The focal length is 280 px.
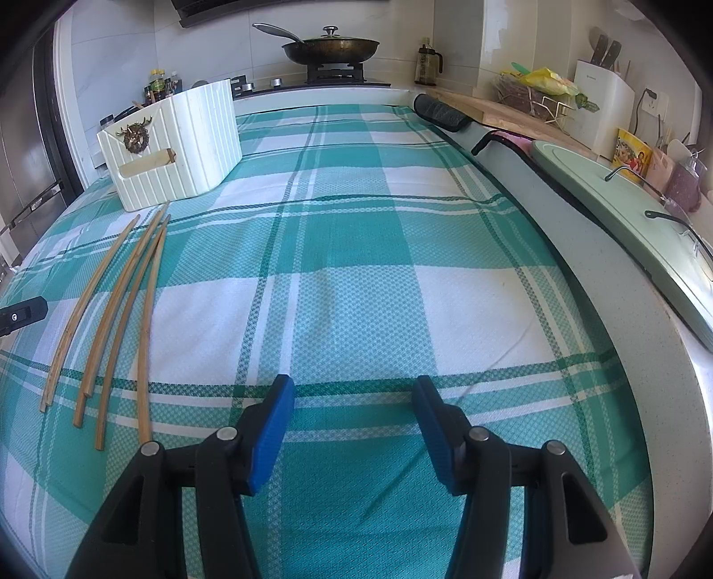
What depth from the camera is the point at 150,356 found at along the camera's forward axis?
12.8 centimetres

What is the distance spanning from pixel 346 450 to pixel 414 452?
28 mm

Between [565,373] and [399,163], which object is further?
[399,163]

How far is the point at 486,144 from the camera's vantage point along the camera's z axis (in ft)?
0.76

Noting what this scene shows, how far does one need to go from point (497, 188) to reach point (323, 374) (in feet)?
0.81

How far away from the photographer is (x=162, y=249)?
192 mm

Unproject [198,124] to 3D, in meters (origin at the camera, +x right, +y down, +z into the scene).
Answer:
(-0.154, -0.184, 0.197)

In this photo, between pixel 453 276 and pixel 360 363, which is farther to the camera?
pixel 453 276

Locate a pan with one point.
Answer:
(330,47)

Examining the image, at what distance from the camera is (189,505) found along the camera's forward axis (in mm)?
80

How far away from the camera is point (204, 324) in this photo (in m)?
0.14

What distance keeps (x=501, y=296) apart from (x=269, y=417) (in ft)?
0.48

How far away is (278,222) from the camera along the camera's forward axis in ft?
0.68

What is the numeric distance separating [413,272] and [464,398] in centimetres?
8.4

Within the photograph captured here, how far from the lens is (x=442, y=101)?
13.73 inches

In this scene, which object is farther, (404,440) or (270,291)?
(270,291)

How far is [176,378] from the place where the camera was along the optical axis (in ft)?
0.40

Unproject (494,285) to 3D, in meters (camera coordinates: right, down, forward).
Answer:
(0.092, -0.015, 0.159)
